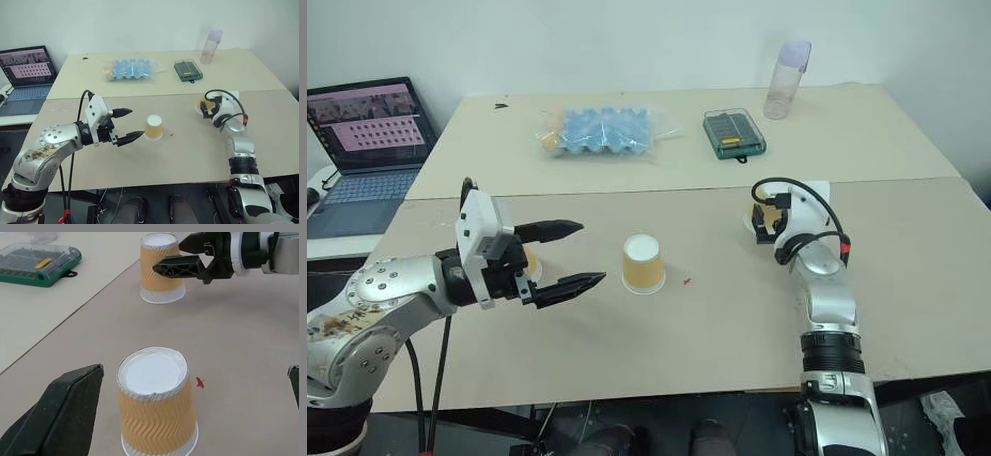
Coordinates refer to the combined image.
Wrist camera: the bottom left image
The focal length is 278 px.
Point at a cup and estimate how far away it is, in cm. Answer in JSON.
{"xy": [156, 408], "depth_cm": 18.6}
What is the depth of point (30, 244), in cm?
54.0
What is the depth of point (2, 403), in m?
0.281
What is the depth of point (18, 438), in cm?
6.1
